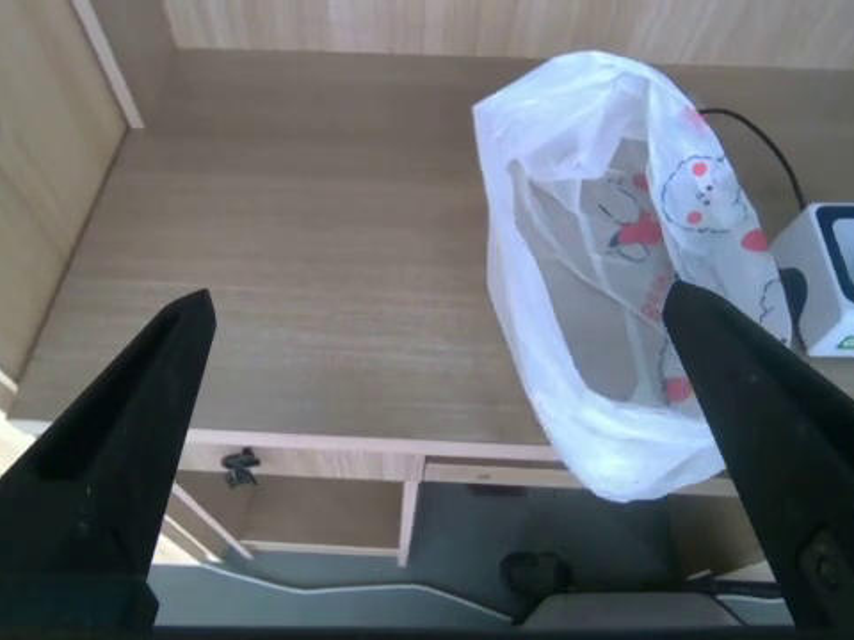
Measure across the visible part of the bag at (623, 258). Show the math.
Physical size ≈ 33.6 cm
Opposite edges: (549, 59), (707, 479)
Apparent size = √((707 − 549)² + (479 − 59)²) = 449 px
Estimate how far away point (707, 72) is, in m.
0.669
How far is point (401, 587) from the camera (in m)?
1.047
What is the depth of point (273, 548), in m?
1.028
